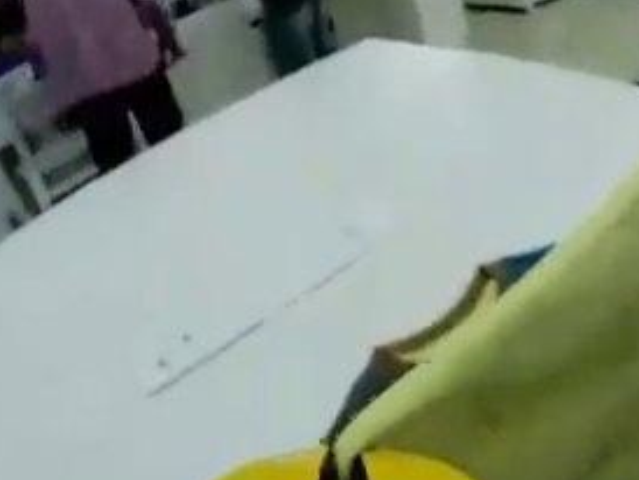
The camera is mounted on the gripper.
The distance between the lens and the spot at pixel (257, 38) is 91 inches.
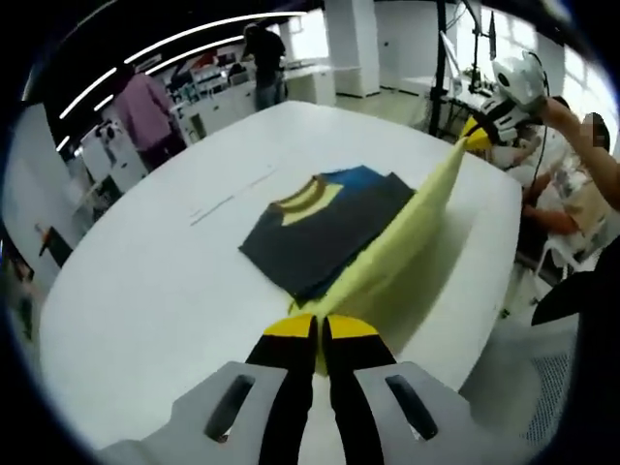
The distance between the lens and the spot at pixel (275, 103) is 78 inches.
